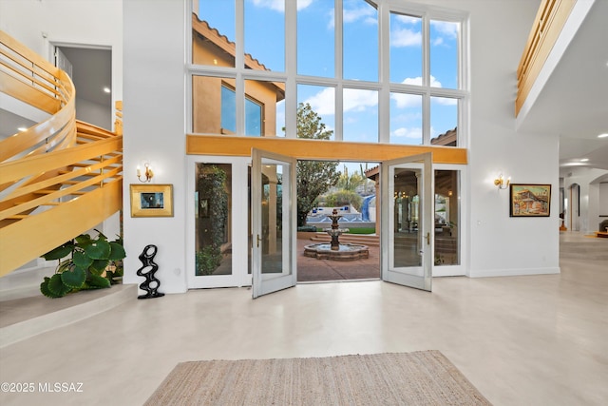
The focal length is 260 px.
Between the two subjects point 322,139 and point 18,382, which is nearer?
point 18,382

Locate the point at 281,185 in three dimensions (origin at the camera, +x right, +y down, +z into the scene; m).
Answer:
(-0.41, -0.32, 4.86)

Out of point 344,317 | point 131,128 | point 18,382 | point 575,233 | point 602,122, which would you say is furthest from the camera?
point 575,233

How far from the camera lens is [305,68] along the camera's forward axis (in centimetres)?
519

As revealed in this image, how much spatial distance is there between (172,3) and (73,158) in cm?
308

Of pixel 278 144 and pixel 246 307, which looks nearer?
pixel 246 307

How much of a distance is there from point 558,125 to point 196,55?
7.37 metres

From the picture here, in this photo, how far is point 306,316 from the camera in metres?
3.54

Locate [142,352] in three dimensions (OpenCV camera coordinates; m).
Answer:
(-1.62, 1.50, 2.64)

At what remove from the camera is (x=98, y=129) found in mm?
5801

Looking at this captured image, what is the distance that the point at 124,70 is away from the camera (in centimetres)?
440

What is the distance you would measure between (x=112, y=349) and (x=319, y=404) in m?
2.23

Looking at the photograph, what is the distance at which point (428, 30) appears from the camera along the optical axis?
5.64 meters

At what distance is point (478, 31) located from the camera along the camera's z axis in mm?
5586

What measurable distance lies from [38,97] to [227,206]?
164 inches

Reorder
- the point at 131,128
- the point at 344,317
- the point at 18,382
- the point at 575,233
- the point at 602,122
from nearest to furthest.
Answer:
the point at 18,382 < the point at 344,317 < the point at 131,128 < the point at 602,122 < the point at 575,233

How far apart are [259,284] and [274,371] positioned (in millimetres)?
2078

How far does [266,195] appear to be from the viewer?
15.2 feet

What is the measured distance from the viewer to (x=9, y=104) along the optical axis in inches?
173

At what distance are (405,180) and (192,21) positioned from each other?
4983mm

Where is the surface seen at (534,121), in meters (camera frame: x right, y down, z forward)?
(4.69, -1.66, 5.35)

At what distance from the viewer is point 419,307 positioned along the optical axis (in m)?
3.81

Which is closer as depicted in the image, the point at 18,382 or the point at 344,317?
the point at 18,382
